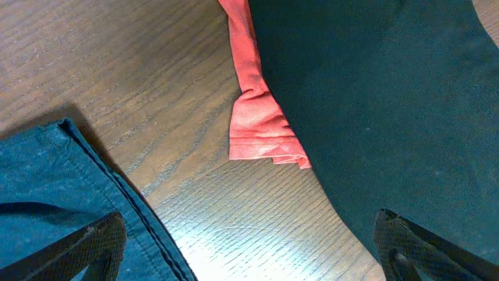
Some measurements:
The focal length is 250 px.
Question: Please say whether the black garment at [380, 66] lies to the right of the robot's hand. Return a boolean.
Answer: true

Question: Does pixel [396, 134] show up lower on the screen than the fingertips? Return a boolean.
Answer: false

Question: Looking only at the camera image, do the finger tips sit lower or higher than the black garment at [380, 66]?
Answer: lower

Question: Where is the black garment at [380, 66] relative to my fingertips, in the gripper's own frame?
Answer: right by 12.5 cm, up by 3.5 cm, forward by 17.6 cm

